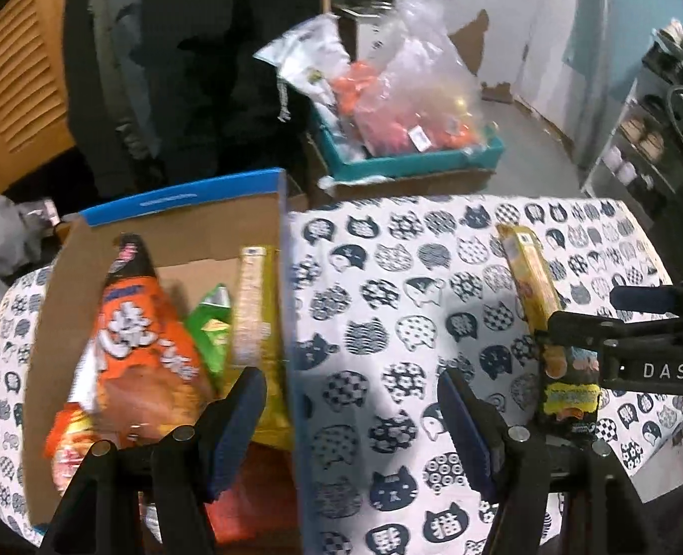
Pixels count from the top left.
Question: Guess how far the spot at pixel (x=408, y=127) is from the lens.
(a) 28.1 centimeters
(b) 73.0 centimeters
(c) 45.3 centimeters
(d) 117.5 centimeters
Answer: (c) 45.3 centimeters

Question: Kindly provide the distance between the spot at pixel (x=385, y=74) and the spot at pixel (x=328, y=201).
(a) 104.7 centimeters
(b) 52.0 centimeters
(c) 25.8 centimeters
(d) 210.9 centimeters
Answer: (c) 25.8 centimeters

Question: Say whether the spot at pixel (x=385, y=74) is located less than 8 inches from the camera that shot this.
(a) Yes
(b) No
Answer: (b) No

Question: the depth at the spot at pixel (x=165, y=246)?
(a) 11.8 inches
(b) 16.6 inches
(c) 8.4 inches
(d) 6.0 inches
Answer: (a) 11.8 inches

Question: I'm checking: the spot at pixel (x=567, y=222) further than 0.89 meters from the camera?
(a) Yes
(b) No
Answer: (b) No

